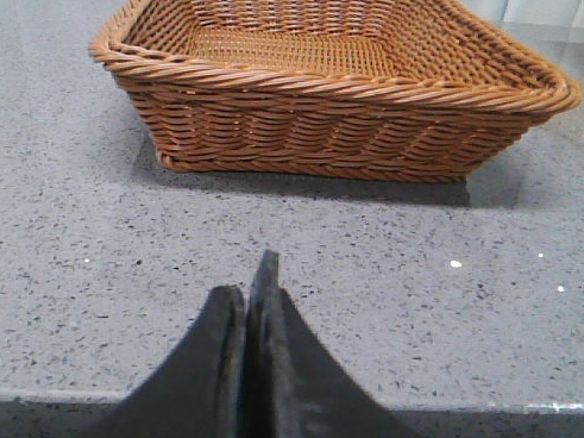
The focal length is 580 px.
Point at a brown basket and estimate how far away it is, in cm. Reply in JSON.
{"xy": [344, 100], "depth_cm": 26.5}
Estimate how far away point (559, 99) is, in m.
0.27
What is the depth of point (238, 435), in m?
0.08
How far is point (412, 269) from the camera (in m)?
0.25
